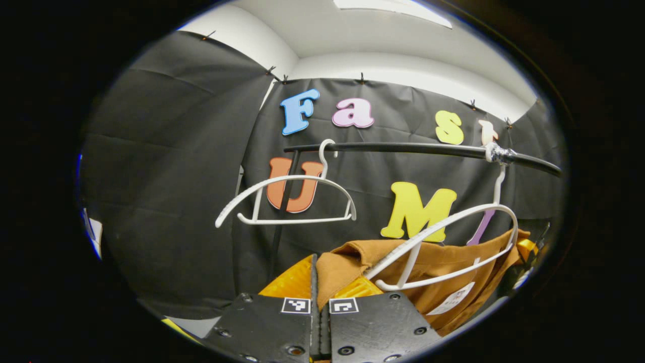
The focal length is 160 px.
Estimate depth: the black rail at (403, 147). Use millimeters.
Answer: 207mm
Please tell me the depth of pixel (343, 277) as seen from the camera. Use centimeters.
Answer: 9.1cm
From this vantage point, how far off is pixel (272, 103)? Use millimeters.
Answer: 834mm
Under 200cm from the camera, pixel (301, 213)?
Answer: yes
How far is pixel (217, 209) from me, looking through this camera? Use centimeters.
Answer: 67.0cm
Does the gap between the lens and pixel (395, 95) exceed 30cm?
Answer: yes
